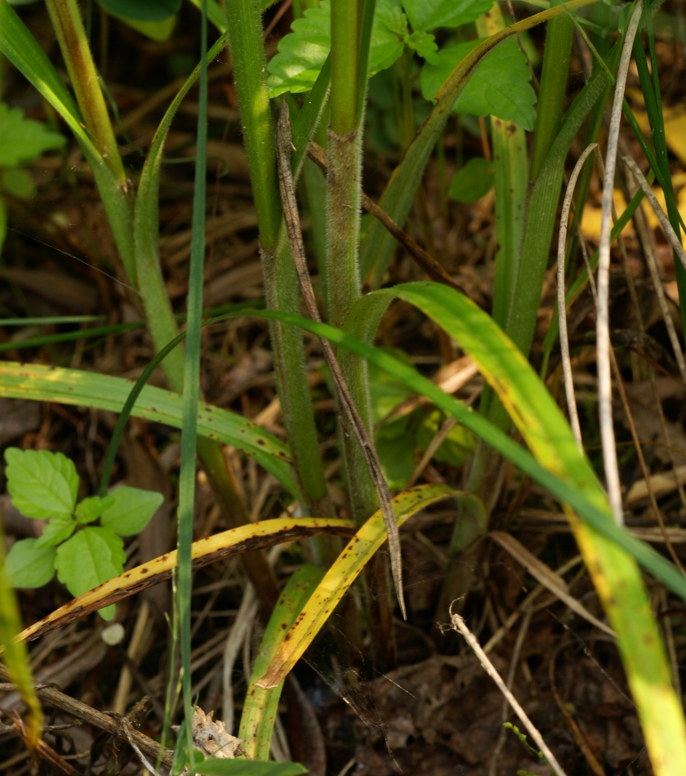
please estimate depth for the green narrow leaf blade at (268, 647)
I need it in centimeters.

Estimated at 33.0 cm.

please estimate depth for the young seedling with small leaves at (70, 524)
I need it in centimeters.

Estimated at 35.2 cm.

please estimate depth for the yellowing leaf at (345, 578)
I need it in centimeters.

Estimated at 31.3 cm.

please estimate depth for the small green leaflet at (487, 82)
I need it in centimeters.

Estimated at 31.7 cm.

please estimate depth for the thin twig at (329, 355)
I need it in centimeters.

Estimated at 30.0 cm.

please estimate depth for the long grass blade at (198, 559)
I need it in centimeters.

Estimated at 31.8 cm.

